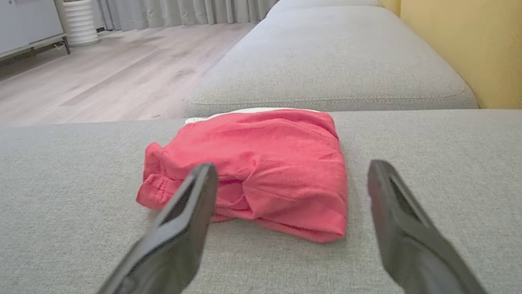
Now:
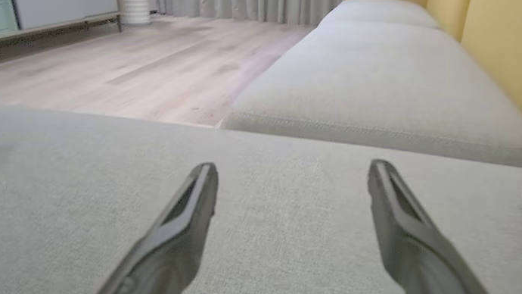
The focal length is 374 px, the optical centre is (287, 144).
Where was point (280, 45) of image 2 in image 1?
[232, 43]
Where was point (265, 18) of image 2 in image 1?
[215, 20]
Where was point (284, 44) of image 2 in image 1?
[235, 41]
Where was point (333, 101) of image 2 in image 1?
[279, 80]
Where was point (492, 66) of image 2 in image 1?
[426, 31]
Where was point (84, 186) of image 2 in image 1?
[51, 178]
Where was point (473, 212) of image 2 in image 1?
[398, 144]
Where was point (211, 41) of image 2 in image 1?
[164, 49]
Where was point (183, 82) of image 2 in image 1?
[141, 92]
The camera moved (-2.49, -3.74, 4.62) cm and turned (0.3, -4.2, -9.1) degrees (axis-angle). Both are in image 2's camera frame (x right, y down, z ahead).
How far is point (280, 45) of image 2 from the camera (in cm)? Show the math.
Same point in image 1: (232, 43)
Lens distortion: small
With the camera's turn undone = (232, 43) rotated by (-0.3, 4.2, 9.1) degrees = (276, 41)
Parallax in x = 276 − 280 = -4 px, too small to triangulate
Estimated depth ≈ 274.9 cm
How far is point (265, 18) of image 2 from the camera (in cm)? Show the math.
Same point in image 1: (215, 20)
Lens distortion: small
With the camera's turn undone = (215, 20) rotated by (-0.3, 4.2, 9.1) degrees = (263, 16)
Parallax in x = 263 − 265 = -2 px, too small to triangulate
Estimated depth ≈ 370.3 cm
